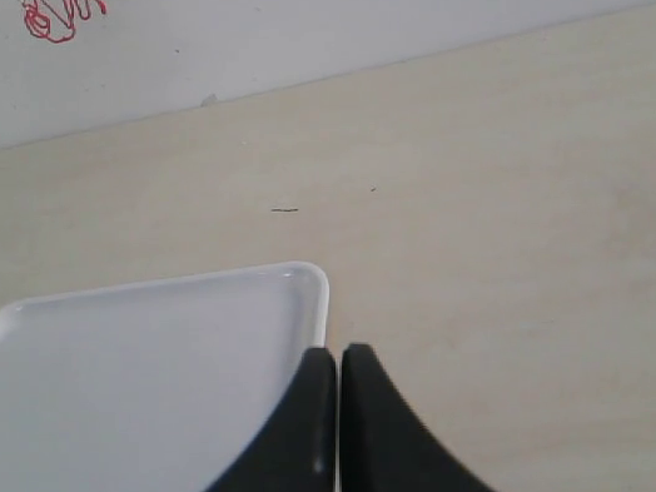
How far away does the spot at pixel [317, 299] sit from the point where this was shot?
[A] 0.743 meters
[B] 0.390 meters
B
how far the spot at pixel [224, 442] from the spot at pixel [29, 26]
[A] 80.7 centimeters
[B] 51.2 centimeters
B
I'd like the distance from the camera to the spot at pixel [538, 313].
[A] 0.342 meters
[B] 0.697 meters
A
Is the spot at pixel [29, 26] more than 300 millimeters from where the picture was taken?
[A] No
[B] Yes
B
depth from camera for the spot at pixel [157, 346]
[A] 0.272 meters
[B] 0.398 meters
B
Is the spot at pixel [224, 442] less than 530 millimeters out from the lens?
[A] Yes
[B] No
A
